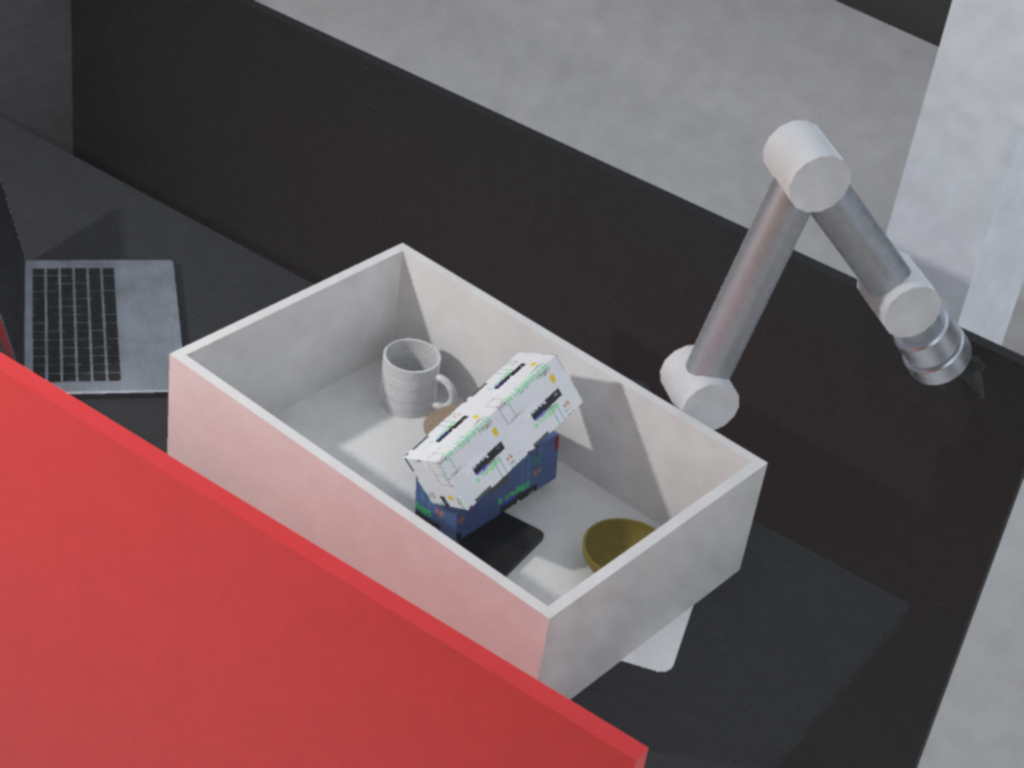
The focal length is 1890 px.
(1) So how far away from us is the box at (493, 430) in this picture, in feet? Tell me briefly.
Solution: The box at (493, 430) sits 7.3 ft from the camera.
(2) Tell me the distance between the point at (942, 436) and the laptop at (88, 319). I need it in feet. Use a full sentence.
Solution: The vector from the point at (942, 436) to the laptop at (88, 319) has a length of 3.8 ft.
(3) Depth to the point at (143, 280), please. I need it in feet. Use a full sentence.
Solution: From the viewpoint of this photo, the point at (143, 280) is 8.7 ft away.
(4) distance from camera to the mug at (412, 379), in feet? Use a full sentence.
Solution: The distance between the lens and the mug at (412, 379) is 8.0 ft.
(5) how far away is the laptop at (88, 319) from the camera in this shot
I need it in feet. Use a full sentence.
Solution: Along the camera's viewing axis, the laptop at (88, 319) is 8.4 ft out.
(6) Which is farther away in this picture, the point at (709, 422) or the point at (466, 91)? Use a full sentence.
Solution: As for the point at (709, 422) and the point at (466, 91), the farther away is the point at (466, 91).
